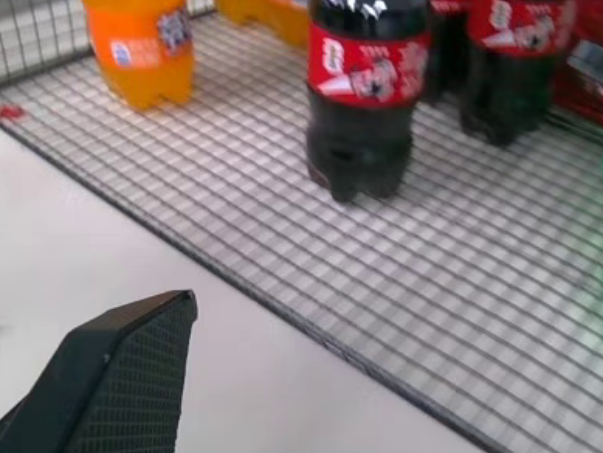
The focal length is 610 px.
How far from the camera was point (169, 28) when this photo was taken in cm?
38.6

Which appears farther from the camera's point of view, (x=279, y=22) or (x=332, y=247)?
(x=279, y=22)

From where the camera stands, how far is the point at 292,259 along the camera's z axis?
0.316 metres

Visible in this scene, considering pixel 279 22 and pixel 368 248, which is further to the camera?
pixel 279 22

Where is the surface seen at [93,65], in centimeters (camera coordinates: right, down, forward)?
(-14.8, -11.5, 46.1)

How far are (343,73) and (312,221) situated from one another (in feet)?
0.273

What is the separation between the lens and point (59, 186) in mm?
353

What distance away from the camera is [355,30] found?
0.285m

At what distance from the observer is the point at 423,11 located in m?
0.289

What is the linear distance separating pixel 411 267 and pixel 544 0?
0.530ft

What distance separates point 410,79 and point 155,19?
0.167 meters

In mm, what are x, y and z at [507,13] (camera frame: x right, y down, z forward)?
(114, -117, 337)

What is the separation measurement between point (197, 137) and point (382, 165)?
0.129 metres

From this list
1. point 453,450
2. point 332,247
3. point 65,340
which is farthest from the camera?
point 332,247

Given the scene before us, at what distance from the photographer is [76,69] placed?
1.502 ft

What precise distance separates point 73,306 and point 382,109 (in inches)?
6.84

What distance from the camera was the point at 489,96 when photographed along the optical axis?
37.7 cm

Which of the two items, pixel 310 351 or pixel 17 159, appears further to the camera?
pixel 17 159

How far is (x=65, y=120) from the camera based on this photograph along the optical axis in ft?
1.327

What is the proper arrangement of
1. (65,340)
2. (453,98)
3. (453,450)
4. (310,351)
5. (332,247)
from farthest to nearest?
(453,98) > (332,247) > (310,351) > (453,450) > (65,340)

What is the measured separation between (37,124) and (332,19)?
212 millimetres

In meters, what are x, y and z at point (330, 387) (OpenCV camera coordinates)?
(0.013, 0.068, 0.255)

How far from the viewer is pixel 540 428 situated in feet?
0.786
